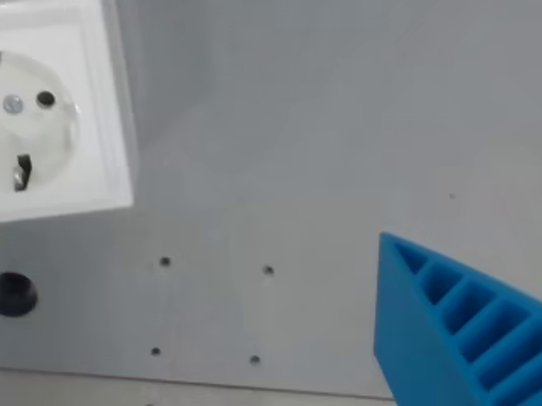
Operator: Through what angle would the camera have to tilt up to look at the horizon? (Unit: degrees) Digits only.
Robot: 66
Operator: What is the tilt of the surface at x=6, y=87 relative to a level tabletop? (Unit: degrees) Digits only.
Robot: 26
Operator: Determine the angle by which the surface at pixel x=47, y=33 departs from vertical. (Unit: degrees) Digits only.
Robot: 84
